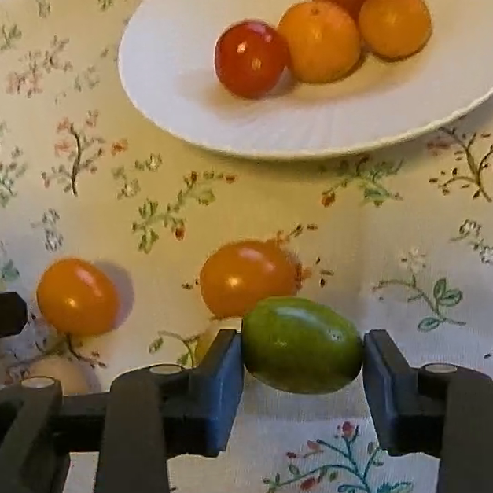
What's the grasp width for the red tomato @ <252, 56>? Round it.
4 cm

closer one? the red tomato @ <252, 56> / the green fruit @ <299, 347>
the green fruit

What is the direct line distance between the red tomato @ <252, 56> and the green fruit @ <299, 347>? Round it.
16 cm

